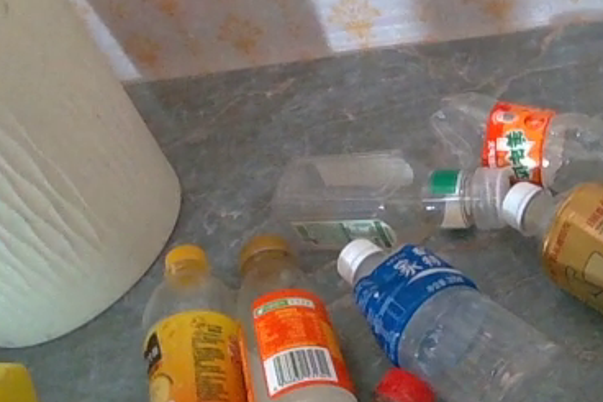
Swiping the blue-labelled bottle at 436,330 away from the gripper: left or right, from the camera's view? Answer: Right.
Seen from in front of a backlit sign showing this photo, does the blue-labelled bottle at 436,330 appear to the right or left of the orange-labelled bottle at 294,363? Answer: Right.
